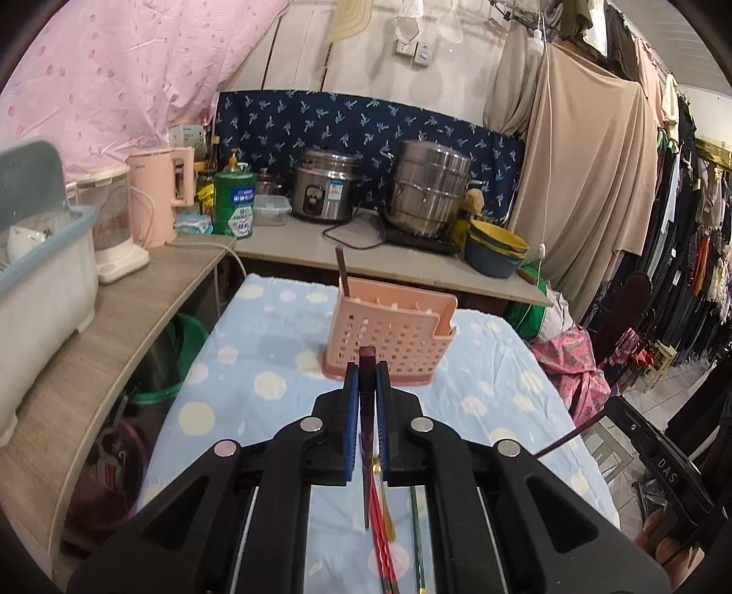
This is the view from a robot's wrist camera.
As for the pink perforated utensil holder at (389,338) and the dark red chopstick at (367,389), the farther away is the pink perforated utensil holder.
As for the surface at (397,447) and the surface at (584,251), the farther away is the surface at (584,251).
As for the surface at (418,247) and the surface at (378,155), the farther away is the surface at (378,155).
The distance of the surface at (595,248) from the pink perforated utensil holder at (389,338) is about 133.3 cm.
Looking through the camera, the surface at (283,80) is about 98.6 cm away.
The camera is separated from the surface at (595,248) by 105.2 cm.
